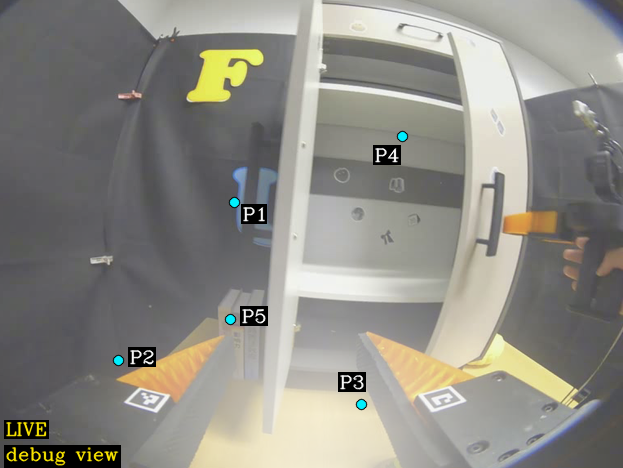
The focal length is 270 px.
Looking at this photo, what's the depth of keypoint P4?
Around 71.6 centimetres
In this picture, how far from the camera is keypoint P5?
Around 60.6 centimetres
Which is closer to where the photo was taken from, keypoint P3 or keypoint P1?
Keypoint P3
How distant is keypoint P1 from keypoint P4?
Around 66.2 centimetres
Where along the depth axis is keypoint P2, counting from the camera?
Around 79.9 centimetres
